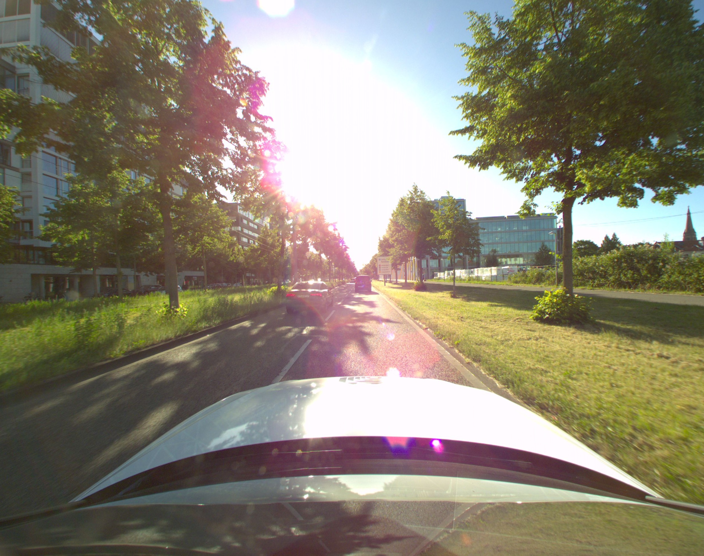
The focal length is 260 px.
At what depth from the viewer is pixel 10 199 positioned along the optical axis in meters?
19.4

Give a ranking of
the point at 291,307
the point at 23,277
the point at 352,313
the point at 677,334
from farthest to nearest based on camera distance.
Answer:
the point at 23,277, the point at 352,313, the point at 291,307, the point at 677,334

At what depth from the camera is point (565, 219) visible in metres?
7.97

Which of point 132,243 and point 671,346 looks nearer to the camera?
point 671,346

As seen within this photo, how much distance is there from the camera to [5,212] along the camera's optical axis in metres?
18.3

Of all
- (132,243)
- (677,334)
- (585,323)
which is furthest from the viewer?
(132,243)

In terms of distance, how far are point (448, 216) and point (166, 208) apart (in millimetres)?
15257

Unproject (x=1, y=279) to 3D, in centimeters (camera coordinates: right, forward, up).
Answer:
(-4120, 3051, -39)

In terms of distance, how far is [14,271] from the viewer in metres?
31.8

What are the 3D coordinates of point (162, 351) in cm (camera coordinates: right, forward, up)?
(-408, 552, -157)

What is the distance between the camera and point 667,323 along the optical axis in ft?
22.9

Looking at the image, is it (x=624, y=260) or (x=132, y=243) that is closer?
(x=624, y=260)

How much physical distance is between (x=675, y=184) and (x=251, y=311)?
43.0ft

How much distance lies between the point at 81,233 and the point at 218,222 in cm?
1134

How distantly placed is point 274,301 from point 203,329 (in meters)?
7.18

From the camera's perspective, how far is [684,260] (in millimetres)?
13810

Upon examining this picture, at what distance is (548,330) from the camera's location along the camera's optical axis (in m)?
6.92

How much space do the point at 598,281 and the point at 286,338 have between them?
21.6 meters

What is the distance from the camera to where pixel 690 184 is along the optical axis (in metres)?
6.57

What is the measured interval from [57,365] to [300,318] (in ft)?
21.1

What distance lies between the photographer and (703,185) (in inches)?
256

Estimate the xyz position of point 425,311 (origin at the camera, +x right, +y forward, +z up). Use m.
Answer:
(2.67, 10.24, -1.33)

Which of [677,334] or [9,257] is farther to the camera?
[9,257]
